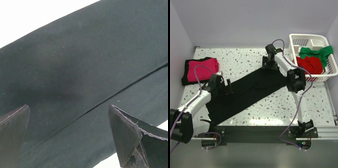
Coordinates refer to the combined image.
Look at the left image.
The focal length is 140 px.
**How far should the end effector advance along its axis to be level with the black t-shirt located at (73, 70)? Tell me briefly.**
6 cm or so.

